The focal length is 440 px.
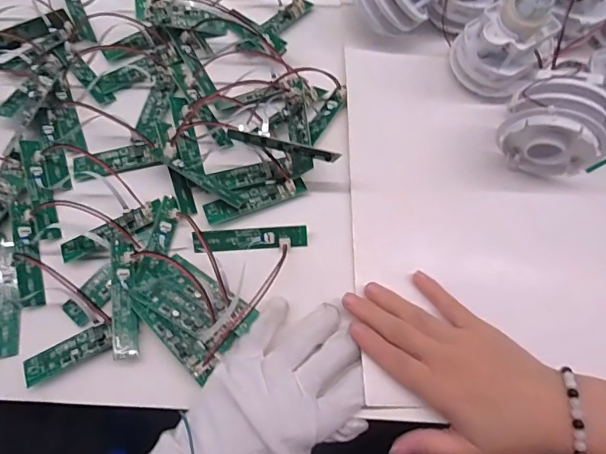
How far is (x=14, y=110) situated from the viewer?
35.6cm

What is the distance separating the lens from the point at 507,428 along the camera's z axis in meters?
0.281

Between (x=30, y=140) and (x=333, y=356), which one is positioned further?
(x=30, y=140)

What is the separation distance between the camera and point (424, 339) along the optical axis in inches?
11.99

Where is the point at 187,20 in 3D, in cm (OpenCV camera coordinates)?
(-10.5, -18.8, 38.4)

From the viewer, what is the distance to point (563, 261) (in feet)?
1.386

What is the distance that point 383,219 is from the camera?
0.356 m

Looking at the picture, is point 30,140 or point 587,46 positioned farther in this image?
point 587,46

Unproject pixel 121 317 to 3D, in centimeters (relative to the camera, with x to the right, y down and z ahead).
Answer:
(-12.9, 6.4, 30.4)

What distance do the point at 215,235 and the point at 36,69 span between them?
0.233 meters

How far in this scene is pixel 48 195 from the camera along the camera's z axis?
341 millimetres

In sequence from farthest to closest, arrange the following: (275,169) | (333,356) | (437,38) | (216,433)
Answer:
(437,38) > (275,169) > (333,356) > (216,433)

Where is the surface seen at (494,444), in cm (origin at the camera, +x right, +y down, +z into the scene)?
(11.8, 13.5, 28.3)

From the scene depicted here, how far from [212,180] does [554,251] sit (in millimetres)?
312

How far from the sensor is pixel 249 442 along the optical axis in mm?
272

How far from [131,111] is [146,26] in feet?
0.244

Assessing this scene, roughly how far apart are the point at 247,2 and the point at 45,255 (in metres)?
0.290

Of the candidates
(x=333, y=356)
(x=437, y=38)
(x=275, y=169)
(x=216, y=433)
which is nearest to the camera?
(x=216, y=433)

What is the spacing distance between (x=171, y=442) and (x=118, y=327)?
8.6 cm

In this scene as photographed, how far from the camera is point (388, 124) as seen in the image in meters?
0.372

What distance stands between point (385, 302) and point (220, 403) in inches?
5.17

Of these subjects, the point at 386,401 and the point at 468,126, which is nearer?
the point at 386,401

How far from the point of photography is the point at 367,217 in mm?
351
